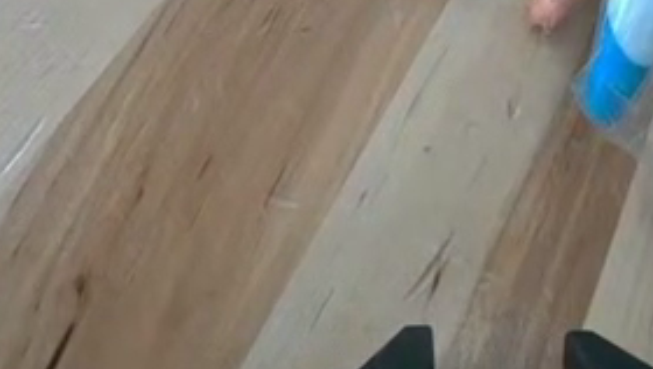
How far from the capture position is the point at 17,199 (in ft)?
0.390

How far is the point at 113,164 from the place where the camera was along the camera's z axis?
0.404 ft

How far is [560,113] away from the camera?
135 millimetres

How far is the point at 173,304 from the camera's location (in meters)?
0.112

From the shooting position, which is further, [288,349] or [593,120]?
[593,120]

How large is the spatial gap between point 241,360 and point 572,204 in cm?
6.0

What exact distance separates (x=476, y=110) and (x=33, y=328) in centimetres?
7.9

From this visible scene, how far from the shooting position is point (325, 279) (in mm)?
115

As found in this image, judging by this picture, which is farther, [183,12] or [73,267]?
[183,12]

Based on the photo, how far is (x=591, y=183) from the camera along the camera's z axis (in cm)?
12.7

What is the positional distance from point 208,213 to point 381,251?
1.07 inches

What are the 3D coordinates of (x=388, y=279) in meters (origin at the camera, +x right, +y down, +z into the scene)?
(0.010, 0.015, 0.116)

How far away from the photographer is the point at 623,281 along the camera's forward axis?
4.65 inches

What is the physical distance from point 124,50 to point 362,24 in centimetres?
4.2

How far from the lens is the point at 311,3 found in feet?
0.470

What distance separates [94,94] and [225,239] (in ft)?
0.111

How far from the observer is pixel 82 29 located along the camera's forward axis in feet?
0.447

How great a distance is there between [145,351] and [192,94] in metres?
0.045

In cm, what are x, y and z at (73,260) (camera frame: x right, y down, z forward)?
(-3.6, 1.1, 11.4)

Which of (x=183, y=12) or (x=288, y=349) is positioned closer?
(x=288, y=349)

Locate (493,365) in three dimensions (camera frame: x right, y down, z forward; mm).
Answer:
(25, 27, 110)
